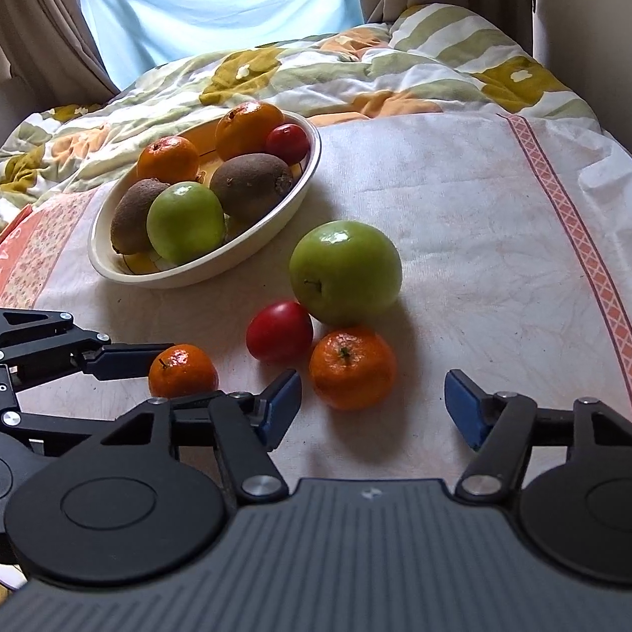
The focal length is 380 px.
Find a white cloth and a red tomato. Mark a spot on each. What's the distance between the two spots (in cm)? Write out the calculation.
White cloth: pixel (499, 300), depth ≈ 19.8 cm
Red tomato: pixel (279, 334), depth ≈ 17.7 cm
Offset in the image plane ≈ 11.6 cm
Depth offset = 19.8 - 17.7 = 2.1 cm
Distance = √(offset in the image plane² + depth offset²) = √(11.6² + 2.1²) = 11.8 cm
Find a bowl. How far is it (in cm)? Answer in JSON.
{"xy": [98, 237], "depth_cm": 23.9}
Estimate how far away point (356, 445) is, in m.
0.161
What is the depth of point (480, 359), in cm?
17.9
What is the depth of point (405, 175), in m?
0.272
